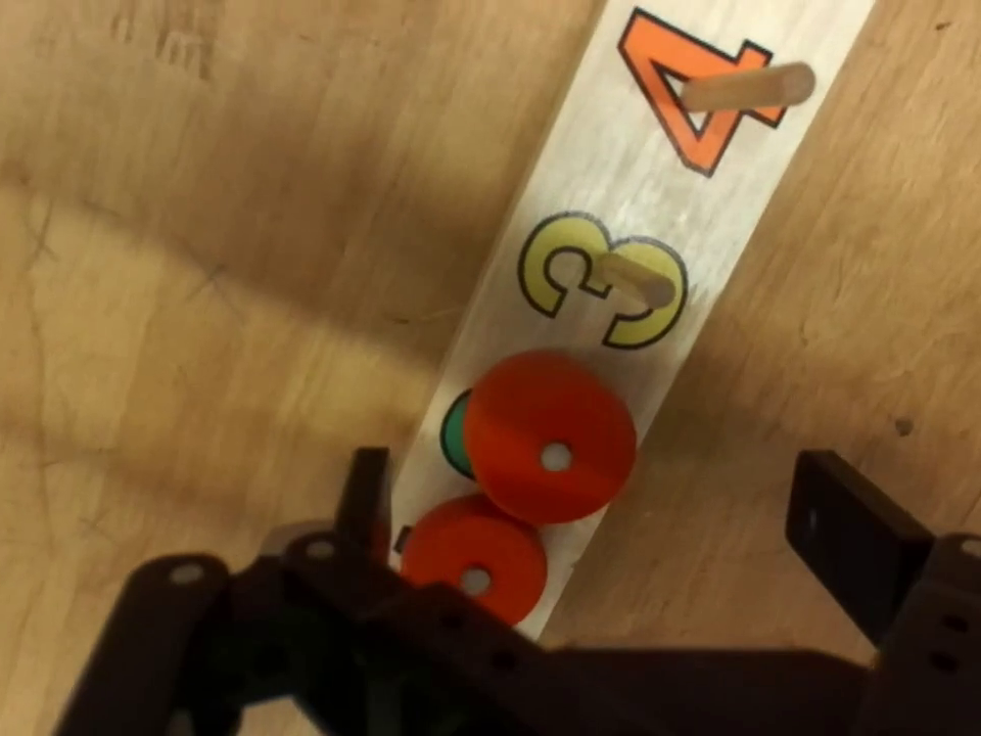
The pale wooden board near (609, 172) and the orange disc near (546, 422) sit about 5.8 centimetres from each other.
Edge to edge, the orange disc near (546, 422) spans 4.0 centimetres.
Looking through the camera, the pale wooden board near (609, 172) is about 16.8 centimetres away.
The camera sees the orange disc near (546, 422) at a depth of 16.3 centimetres.
